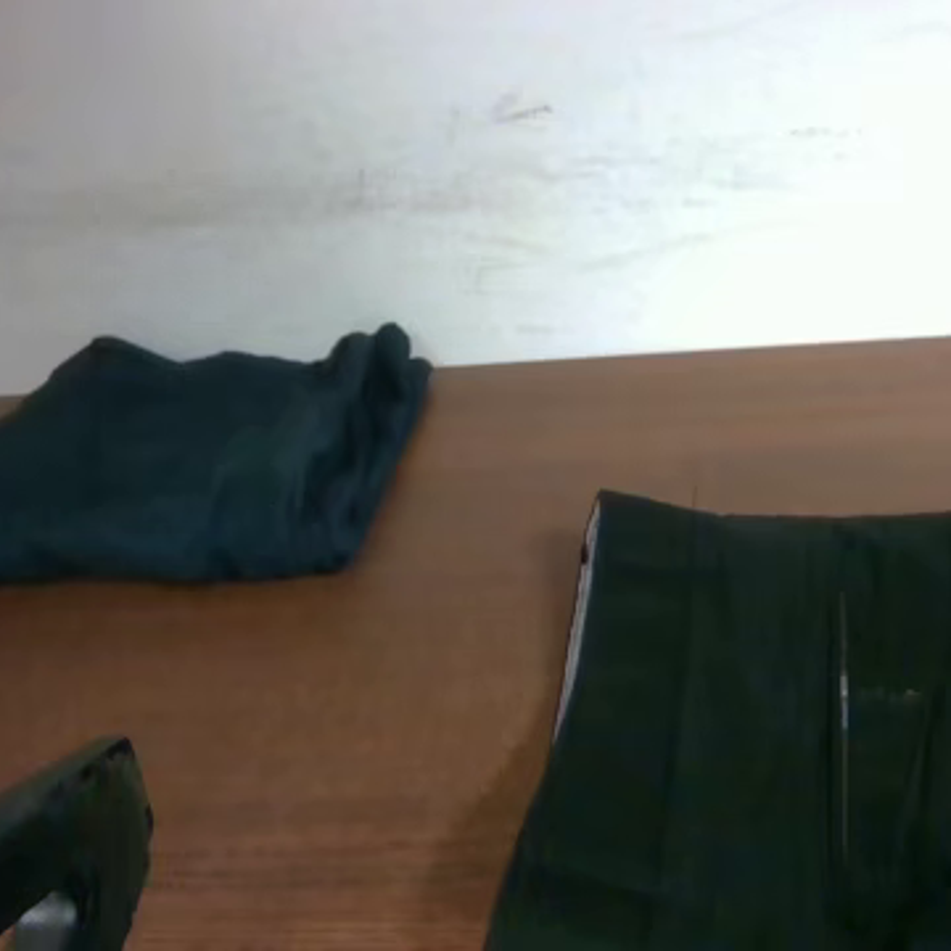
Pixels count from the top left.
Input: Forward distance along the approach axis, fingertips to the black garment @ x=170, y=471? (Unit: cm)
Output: Around 36 cm to go.
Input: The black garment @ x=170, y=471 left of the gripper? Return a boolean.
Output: true
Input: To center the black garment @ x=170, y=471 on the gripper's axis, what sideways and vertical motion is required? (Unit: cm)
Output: Move 22 cm to the left and 13 cm down.
